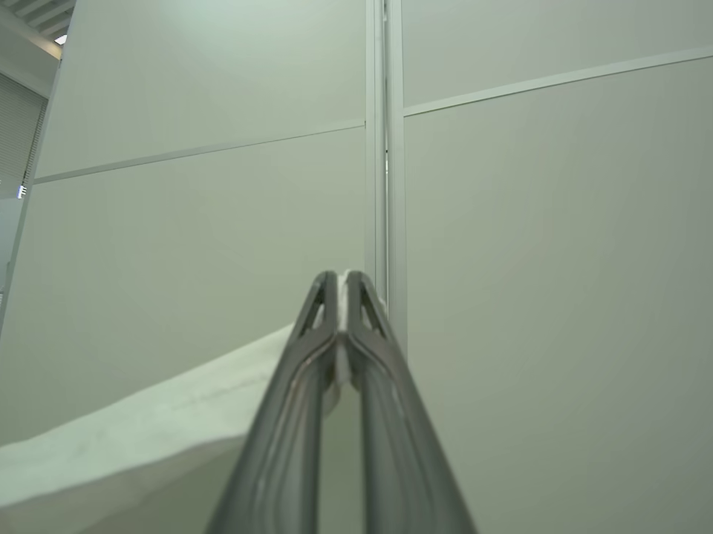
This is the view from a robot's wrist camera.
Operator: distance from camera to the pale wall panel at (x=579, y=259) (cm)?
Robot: 47.9 cm
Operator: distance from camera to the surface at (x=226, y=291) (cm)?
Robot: 61.3 cm
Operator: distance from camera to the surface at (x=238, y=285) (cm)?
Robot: 60.9 cm
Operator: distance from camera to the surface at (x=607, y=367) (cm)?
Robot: 44.7 cm
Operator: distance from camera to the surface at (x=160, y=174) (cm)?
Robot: 71.8 cm
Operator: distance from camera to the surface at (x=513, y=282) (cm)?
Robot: 49.8 cm
